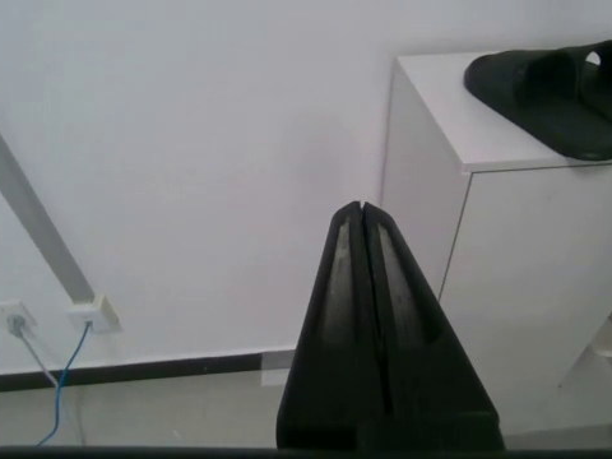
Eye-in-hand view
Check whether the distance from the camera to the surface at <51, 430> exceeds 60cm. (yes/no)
yes
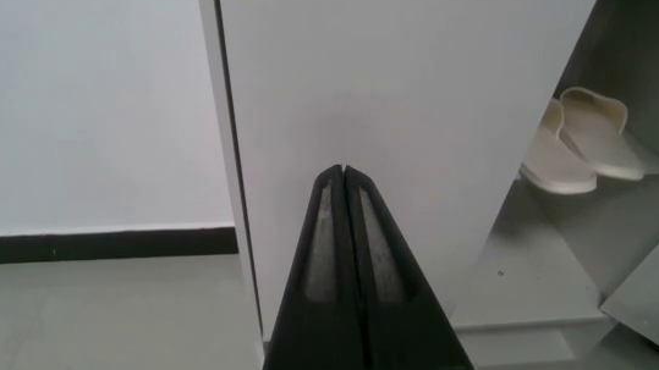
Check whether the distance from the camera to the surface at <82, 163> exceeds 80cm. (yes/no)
no
